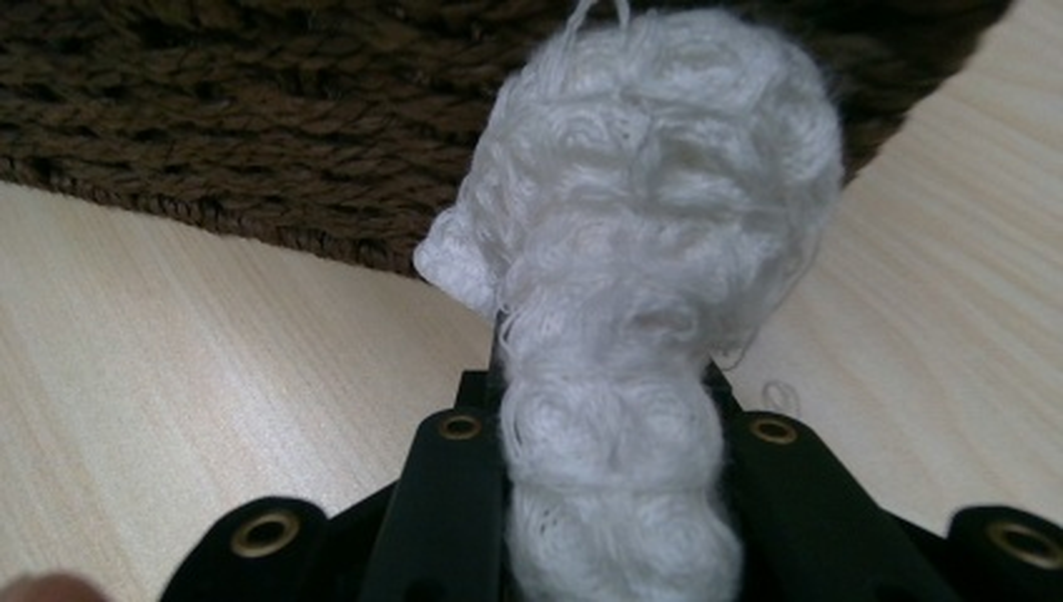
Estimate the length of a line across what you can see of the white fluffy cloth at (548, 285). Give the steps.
Real size: about 5.4 cm
Edges: (417, 251), (750, 337)
Apparent size = sqrt((750 - 417)^2 + (337 - 251)^2) = 344 px
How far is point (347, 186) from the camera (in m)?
0.111
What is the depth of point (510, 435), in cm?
6.9
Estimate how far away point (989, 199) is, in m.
0.144
